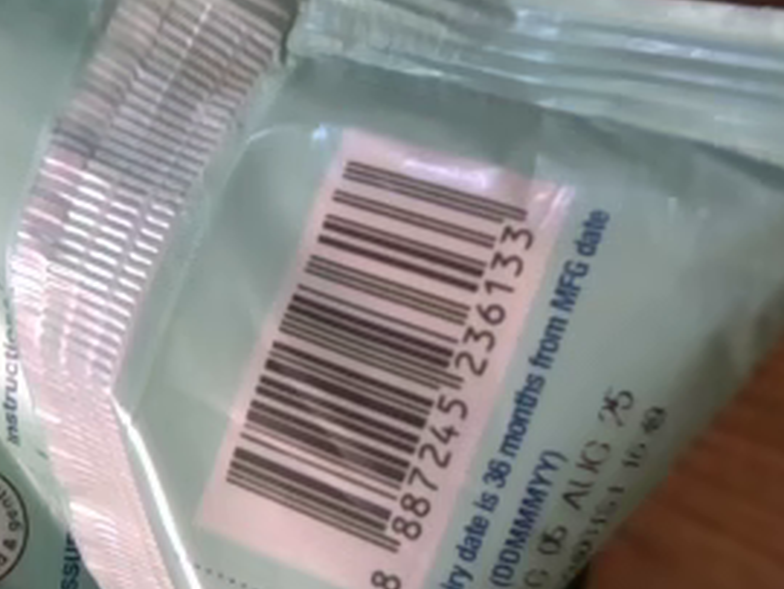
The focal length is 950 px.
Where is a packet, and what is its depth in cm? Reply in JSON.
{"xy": [448, 207], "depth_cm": 6.1}
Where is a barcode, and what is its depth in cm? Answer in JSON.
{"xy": [416, 277], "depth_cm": 6.1}
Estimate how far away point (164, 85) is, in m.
0.07
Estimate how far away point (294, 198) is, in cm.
6.5
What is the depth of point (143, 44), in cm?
6.8
